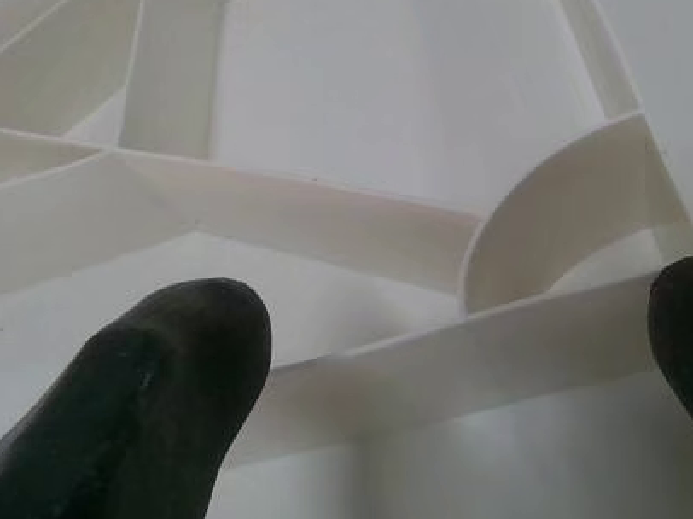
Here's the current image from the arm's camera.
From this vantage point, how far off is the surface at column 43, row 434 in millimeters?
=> 64 mm.
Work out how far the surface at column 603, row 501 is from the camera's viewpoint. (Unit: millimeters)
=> 115 mm.
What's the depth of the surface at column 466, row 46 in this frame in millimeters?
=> 180 mm.
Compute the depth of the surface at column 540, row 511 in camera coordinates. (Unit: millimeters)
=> 120 mm.
